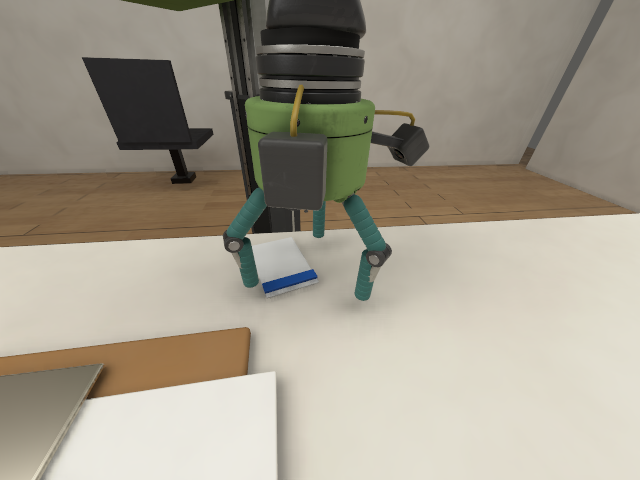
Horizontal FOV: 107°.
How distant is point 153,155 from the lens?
8.147 feet

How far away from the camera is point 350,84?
13.0 cm

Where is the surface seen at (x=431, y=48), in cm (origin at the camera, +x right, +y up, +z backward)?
(106.9, 183.6, -227.3)

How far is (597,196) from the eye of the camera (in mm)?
2288

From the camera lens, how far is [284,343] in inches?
7.30

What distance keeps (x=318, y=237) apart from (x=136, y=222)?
77.31 inches

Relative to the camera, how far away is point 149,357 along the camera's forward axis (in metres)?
0.164

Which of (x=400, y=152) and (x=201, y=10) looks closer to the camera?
(x=400, y=152)

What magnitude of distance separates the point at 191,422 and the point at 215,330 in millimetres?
69

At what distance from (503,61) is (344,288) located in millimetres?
3415

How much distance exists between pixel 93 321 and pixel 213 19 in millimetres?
2677

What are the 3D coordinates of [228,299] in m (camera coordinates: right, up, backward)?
(-0.085, -0.055, -0.220)

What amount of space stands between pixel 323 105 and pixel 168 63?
193.3 centimetres

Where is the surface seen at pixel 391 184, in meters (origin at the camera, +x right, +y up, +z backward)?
(0.733, 0.569, -2.432)

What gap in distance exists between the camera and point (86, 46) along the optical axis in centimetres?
195.2

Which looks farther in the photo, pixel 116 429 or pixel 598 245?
pixel 598 245

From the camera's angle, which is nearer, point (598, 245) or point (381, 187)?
point (598, 245)

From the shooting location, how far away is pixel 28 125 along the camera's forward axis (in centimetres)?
220.0

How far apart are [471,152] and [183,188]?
3294 millimetres

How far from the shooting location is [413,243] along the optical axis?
30.0 centimetres

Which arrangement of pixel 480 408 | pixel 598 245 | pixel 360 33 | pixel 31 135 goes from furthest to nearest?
pixel 31 135 → pixel 598 245 → pixel 480 408 → pixel 360 33

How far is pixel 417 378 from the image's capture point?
0.546 feet

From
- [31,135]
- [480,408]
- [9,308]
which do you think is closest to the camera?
[480,408]
